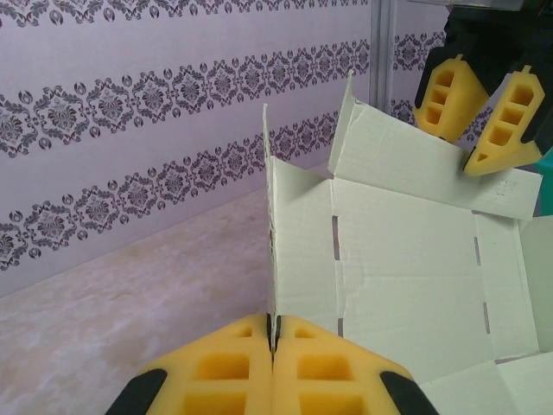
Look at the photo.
Okay, the spot at (441, 195) versus the spot at (67, 110): which one's closer to the camera?
Answer: the spot at (441, 195)
The spot at (448, 184) closer than 14 cm to the lens?
Answer: no
Say whether the spot at (366, 239) sits closer to the lens than the spot at (524, 383) does.
Answer: yes
What's the camera's distance to the spot at (412, 316) (centimetres)? Round it.
Answer: 18 cm
Along the viewing direction, how far away is the spot at (36, 58) (centimetres)? Round it.
Answer: 39 cm
